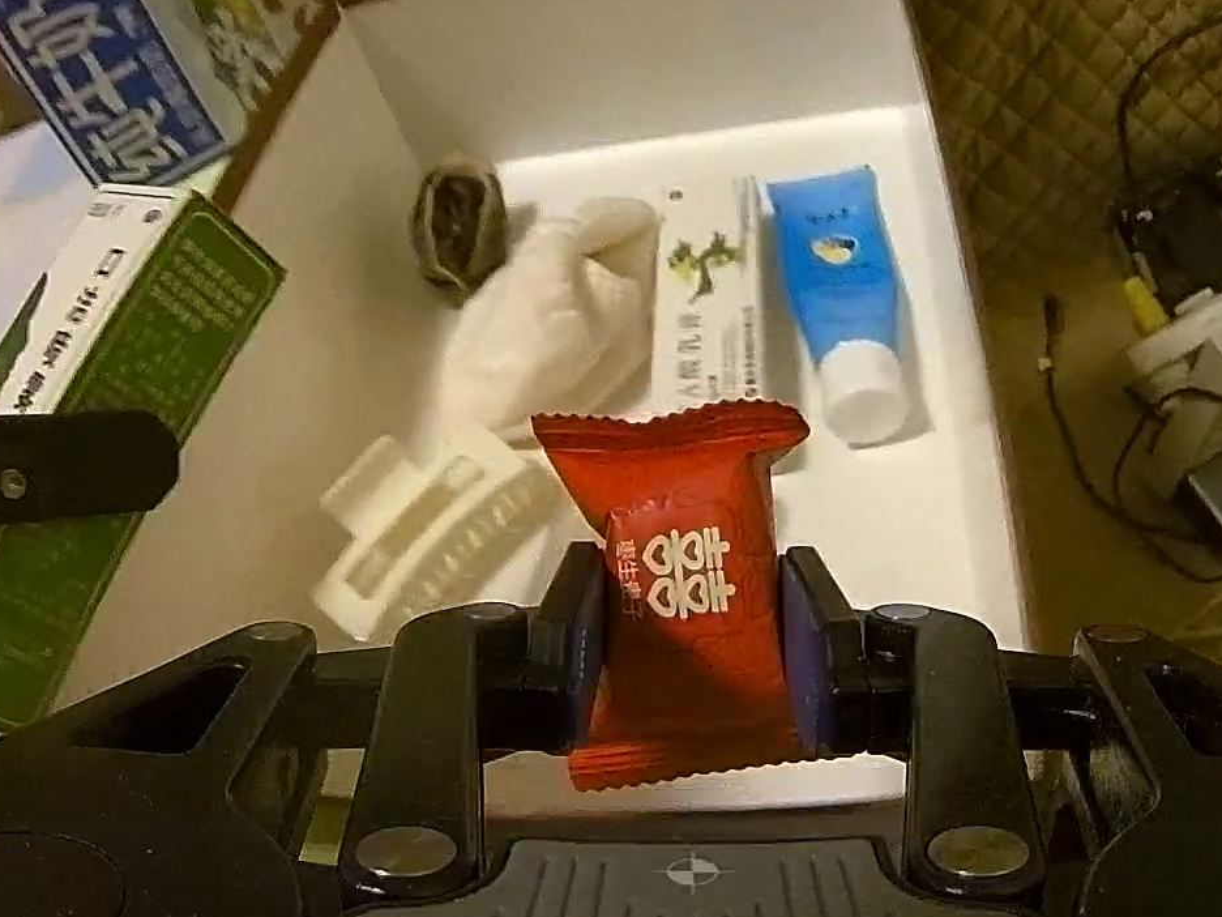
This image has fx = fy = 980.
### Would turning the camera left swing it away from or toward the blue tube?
away from

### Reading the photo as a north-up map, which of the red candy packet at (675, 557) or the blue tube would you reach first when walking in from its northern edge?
the blue tube

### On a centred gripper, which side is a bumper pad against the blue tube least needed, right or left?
left

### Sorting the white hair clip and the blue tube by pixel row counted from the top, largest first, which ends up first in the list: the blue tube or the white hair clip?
the white hair clip

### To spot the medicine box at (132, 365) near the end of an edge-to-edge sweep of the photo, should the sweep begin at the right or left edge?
right

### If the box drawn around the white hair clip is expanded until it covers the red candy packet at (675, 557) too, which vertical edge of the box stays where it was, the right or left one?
left

